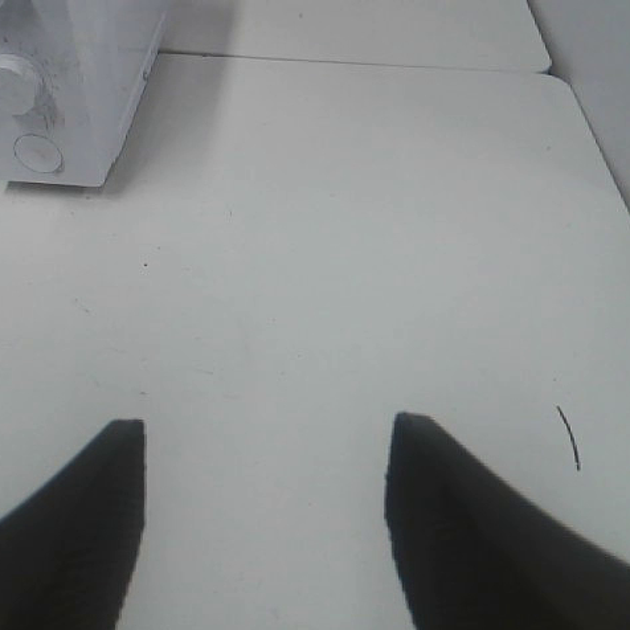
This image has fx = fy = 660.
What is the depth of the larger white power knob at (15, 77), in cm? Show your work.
Physical size ≈ 3.8 cm
Endpoints: (0, 108), (25, 58)
Size in the image = √((25 − 0)² + (108 − 58)²) = 56 px
Depth = focal length × physical size ÷ size in the image = 660 × 3.8 ÷ 56 = 44.8 cm
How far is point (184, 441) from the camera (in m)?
0.40
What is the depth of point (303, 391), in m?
0.43
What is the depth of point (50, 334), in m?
0.45
